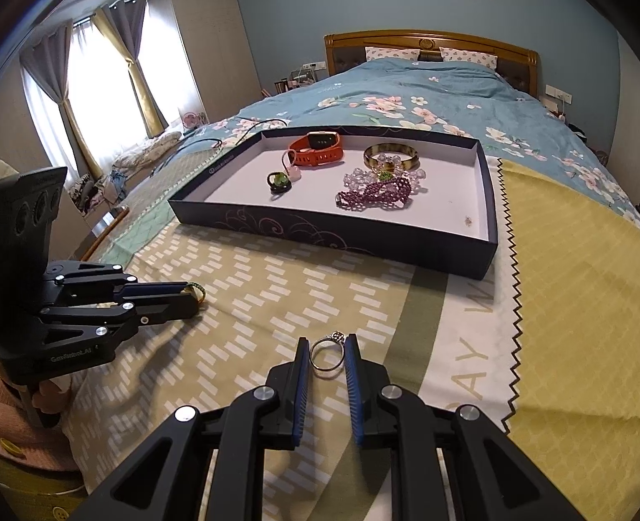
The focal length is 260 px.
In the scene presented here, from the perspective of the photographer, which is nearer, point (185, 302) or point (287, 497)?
point (287, 497)

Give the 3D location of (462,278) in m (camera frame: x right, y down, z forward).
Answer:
(0.091, 0.010, 0.146)

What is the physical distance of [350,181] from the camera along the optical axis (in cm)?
23.8

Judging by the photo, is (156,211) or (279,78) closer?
(156,211)

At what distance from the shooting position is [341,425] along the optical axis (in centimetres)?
10.2

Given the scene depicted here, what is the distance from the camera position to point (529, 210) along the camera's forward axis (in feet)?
0.588

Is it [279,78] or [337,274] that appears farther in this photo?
[279,78]

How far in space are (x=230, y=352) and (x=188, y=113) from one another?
2804 millimetres

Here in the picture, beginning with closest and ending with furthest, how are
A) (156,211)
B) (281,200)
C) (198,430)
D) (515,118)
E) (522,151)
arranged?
(198,430), (281,200), (156,211), (522,151), (515,118)

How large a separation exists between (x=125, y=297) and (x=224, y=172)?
0.223 metres

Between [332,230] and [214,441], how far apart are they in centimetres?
14.0

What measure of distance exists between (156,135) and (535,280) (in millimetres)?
2781

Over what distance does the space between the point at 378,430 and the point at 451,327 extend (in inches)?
3.29

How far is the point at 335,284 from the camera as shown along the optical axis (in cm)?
16.2

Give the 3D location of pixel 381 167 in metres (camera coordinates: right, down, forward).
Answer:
(0.062, -0.096, 0.244)

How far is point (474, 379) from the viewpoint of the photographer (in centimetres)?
10.1

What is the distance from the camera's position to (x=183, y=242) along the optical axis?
0.232 metres

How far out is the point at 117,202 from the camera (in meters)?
1.543

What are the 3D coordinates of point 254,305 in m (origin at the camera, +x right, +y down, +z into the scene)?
(-0.043, 0.029, 0.161)

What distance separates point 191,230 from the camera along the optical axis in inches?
9.62

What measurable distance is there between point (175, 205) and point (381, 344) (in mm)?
239

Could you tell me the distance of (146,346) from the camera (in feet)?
0.495

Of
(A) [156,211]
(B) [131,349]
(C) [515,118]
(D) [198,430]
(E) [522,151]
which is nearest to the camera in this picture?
(D) [198,430]
